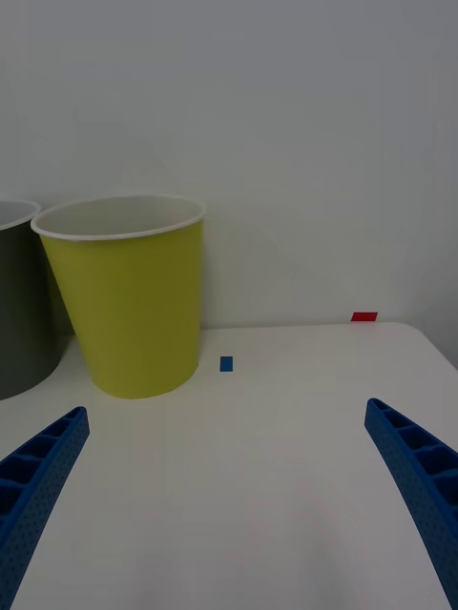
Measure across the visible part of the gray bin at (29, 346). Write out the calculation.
Physical size ≈ 25.2 cm
Edge pixels: (30, 202), (30, 387)
Size in pixels = 387 - 202 = 185 px
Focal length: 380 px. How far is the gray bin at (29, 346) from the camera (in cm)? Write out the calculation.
Depth = focal length · physical size / size in pixels = 380 · 25.2 / 185 = 51.8 cm
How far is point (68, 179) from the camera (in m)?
0.521
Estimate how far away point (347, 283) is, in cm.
62.6
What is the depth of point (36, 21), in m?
0.431
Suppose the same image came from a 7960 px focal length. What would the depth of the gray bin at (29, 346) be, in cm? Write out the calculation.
Depth = focal length · physical size / size in pixels = 7960 · 25.2 / 185 = 1084.3 cm
